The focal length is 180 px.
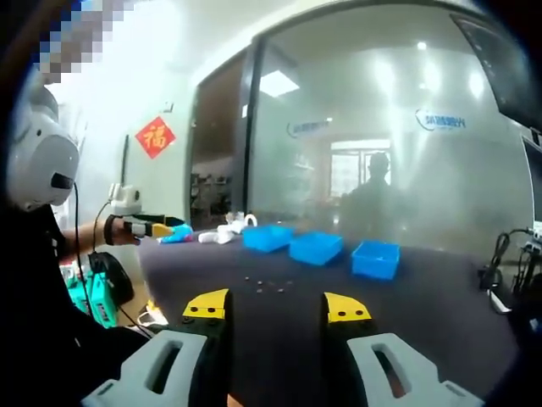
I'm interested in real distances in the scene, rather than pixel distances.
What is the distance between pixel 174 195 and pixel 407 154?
6.215 ft

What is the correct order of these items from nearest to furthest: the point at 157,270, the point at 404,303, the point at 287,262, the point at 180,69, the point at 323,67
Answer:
the point at 404,303, the point at 157,270, the point at 287,262, the point at 323,67, the point at 180,69

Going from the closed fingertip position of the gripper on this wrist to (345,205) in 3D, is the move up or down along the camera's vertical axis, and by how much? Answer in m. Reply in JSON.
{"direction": "up", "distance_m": 0.070}

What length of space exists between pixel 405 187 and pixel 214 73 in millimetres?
1950

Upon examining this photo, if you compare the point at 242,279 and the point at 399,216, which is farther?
the point at 399,216

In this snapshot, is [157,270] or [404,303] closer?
[404,303]

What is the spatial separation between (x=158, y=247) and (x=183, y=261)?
177 mm

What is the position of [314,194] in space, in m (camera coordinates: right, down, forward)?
(0.159, -0.067, 0.827)

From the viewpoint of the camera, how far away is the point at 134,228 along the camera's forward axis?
0.27 metres

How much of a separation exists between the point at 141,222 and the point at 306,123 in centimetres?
81.4

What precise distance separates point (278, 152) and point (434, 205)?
2.626 ft

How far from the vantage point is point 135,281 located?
125.0 cm

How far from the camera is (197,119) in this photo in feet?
5.30

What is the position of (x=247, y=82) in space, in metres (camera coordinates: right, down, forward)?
(-0.226, -0.873, 1.004)

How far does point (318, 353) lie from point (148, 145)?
1934mm

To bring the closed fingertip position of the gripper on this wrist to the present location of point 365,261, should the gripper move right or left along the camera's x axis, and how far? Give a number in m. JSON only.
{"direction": "right", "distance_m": 0.189}

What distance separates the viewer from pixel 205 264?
1.381 feet

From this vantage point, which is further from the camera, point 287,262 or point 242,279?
point 287,262

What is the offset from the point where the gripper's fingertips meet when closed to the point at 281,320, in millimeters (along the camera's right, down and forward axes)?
(-10, 111, 103)

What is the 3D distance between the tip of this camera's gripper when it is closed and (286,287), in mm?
232

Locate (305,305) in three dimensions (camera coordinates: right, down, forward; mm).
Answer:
(42, 164, 273)

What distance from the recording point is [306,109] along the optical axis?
2.668 feet

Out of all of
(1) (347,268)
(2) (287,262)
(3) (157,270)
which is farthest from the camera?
(2) (287,262)

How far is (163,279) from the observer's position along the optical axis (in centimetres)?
30.7

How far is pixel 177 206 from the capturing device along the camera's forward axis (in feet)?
5.36

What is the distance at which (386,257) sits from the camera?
18.09 inches

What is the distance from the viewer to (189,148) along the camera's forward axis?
1.64 metres
